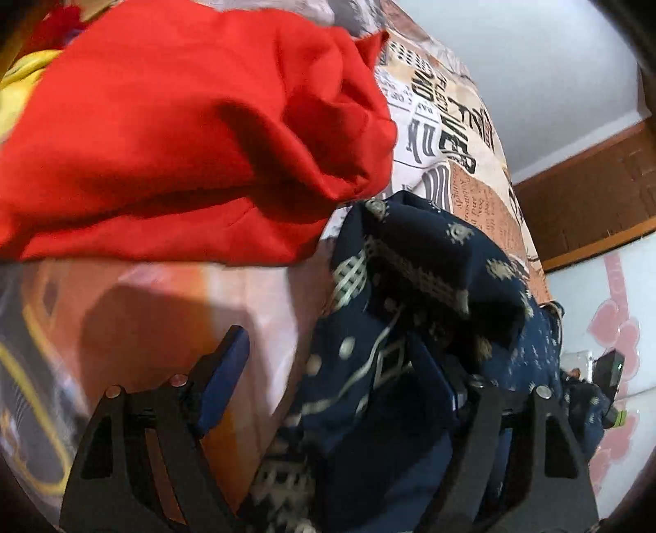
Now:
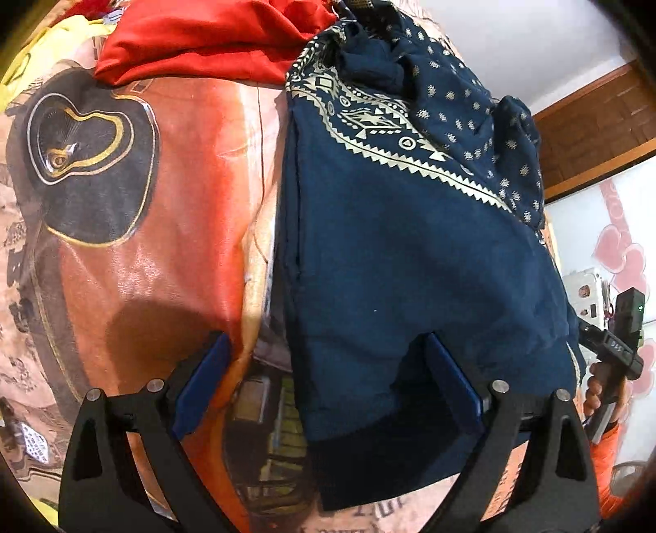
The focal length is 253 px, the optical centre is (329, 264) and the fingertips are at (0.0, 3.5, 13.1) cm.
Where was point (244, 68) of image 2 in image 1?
[213, 244]
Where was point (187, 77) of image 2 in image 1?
[119, 264]
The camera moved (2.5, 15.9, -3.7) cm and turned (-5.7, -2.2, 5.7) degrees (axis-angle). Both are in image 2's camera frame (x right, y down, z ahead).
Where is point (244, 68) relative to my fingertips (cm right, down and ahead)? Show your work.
Match in image 1: (213, 244)
Lens distortion: too large to triangulate
Depth by eye ≈ 15.9 cm
Right of the camera ≈ -7.3 cm
Down from the camera ≈ -16.8 cm
Offset = (right, down, depth) − fingertips = (-7.3, -16.8, 15.9) − (0.0, 3.5, 13.1) = (-7.3, -20.3, 2.8) cm
Between the fingers? no
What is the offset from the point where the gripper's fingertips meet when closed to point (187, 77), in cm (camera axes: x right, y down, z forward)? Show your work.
Match in image 1: (119, 264)
Lens distortion: too large to triangulate
Depth by eye ≈ 13.8 cm
Right of the camera ≈ -11.5 cm
Down from the camera ≈ -15.2 cm
Offset = (right, down, depth) − fingertips = (-11.5, -15.2, 13.8) − (0.0, 3.5, 13.1) = (-11.5, -18.7, 0.7) cm
Between the fingers? no
